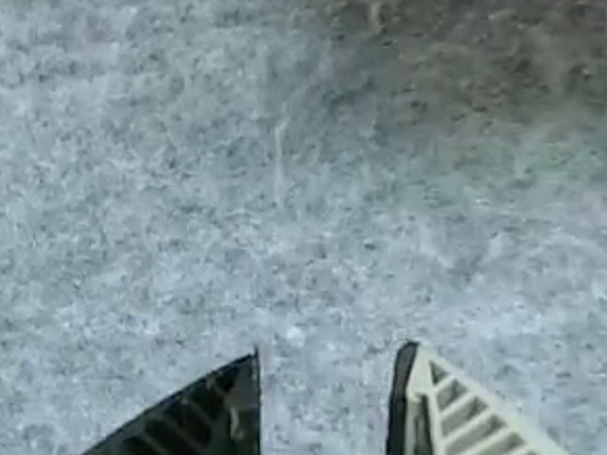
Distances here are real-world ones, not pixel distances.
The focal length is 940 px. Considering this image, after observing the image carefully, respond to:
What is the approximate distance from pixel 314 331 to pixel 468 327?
0.081ft

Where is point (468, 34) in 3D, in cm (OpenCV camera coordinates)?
(2.6, -3.1, 15.0)

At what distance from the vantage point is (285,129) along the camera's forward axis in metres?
0.153

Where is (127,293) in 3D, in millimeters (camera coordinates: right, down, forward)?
(-29, 11, 157)

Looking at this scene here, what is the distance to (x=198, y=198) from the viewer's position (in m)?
0.155

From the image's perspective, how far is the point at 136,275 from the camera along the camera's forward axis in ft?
0.513

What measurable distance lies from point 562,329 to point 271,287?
0.154 ft

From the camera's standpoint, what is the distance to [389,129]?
0.152m

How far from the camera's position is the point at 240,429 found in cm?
11.6

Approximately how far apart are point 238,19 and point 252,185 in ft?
0.089

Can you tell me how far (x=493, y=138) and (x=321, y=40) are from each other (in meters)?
0.032

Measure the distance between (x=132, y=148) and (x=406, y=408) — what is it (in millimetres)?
68

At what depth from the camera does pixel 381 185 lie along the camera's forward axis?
0.152 metres

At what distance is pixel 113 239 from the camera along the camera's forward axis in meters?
0.156

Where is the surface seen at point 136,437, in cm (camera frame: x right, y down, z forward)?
(-1.9, 2.4, 10.8)

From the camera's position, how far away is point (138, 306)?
0.514 ft

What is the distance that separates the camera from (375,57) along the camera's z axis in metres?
0.152

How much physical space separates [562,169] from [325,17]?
0.147ft
